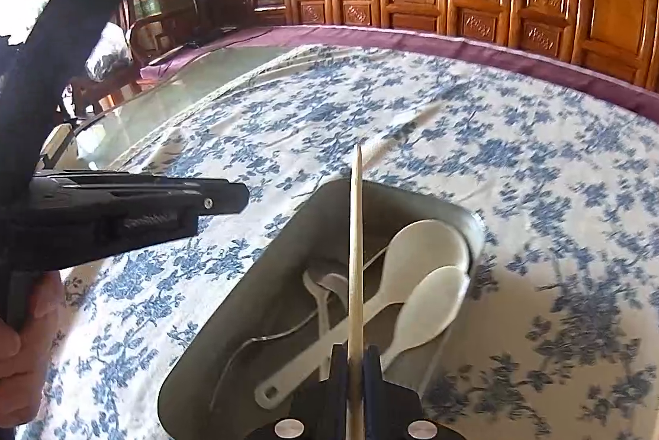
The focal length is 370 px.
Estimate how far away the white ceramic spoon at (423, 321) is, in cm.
23.8
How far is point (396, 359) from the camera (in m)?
0.22
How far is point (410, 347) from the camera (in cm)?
22.1
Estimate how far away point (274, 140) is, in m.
0.41
